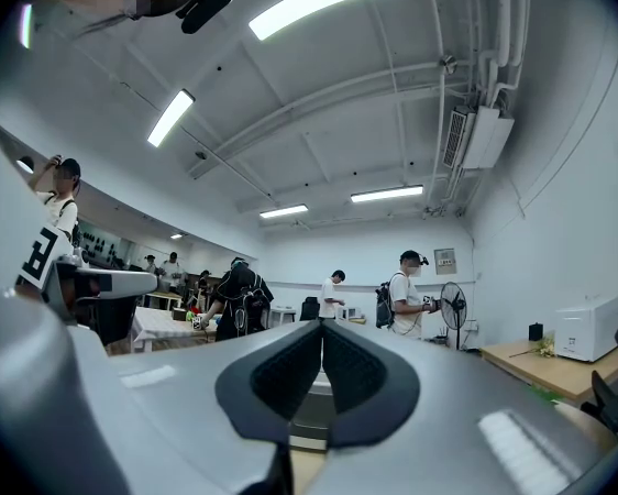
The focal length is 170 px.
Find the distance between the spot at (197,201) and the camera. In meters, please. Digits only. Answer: 3.50
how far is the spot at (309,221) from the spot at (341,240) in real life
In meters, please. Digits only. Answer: 1.05
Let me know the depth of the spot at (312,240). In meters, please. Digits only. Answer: 4.76
